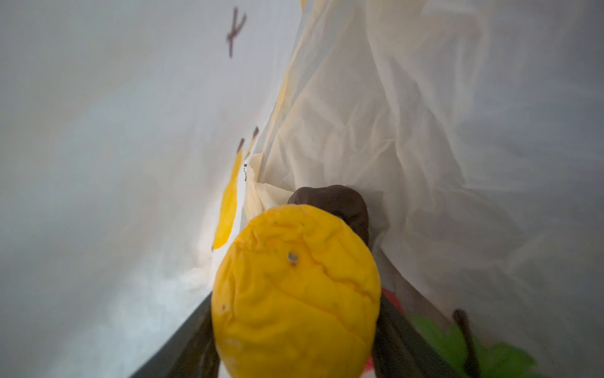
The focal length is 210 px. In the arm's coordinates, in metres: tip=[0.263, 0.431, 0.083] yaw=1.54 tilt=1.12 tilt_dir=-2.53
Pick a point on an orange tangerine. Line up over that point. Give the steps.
Orange tangerine: pixel (293, 288)
Going straight down, the gripper lands at: (298, 304)
Offset right in the picture ~ 0.022 m, ignoring height (the point only appears left of the landing spot because of the viewpoint)
Offset up in the picture ~ 0.009 m
Picture right, in the arm's axes = (cos(yaw), sin(yaw)) = (cos(1.54), sin(1.54)) = (0.031, 1.000)
Picture up, in the arm's axes = (-sin(yaw), cos(yaw)) = (-1.000, 0.031)
Move = offset right * picture right + offset up * picture up = 0.022 * (0.031, 1.000) + 0.009 * (-1.000, 0.031) = (-0.008, 0.022) m
Goal = tip + move = (0.263, 0.431) + (-0.008, 0.022) = (0.255, 0.453) m
Distance to move = sqrt((-0.008)**2 + 0.022**2) = 0.023 m
Lined up already (within 0.02 m)? 0.023 >= 0.02, so no
